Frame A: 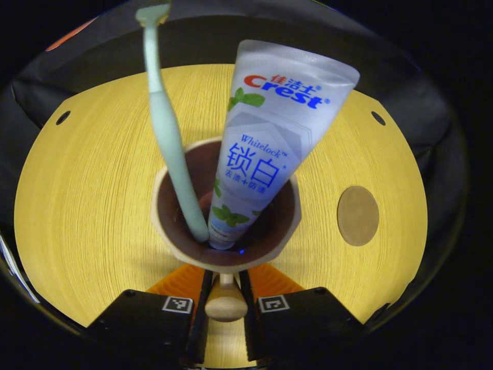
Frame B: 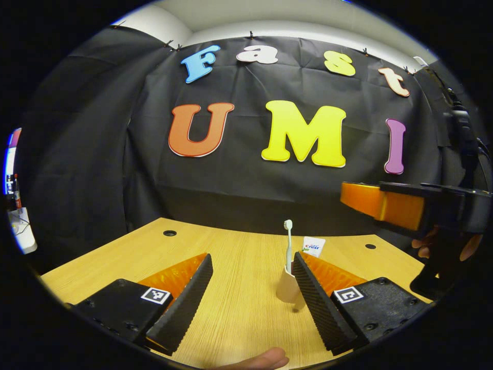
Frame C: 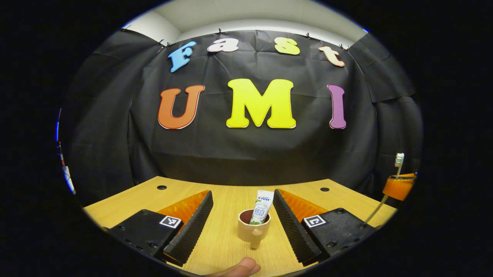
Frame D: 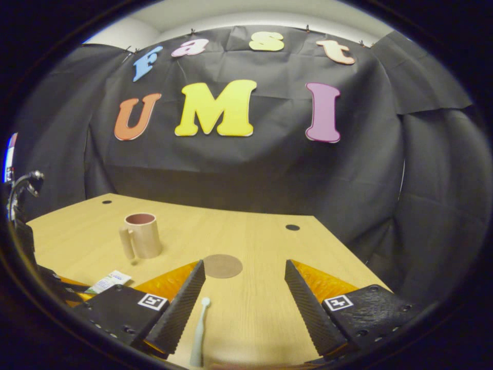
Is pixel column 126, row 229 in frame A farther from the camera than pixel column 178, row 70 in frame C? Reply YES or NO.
NO
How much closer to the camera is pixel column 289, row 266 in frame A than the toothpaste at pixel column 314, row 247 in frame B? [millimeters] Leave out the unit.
100
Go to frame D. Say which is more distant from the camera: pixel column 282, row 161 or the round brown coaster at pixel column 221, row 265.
pixel column 282, row 161
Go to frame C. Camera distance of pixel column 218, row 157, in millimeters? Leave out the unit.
552
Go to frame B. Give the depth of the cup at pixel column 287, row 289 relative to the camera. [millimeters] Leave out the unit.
252
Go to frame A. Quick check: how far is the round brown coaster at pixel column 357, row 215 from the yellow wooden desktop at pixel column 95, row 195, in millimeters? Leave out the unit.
448
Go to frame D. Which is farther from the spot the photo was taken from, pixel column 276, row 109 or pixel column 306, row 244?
pixel column 276, row 109
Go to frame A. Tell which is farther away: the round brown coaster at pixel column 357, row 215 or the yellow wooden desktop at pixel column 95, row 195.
round brown coaster
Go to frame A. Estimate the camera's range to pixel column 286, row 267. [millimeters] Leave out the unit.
197
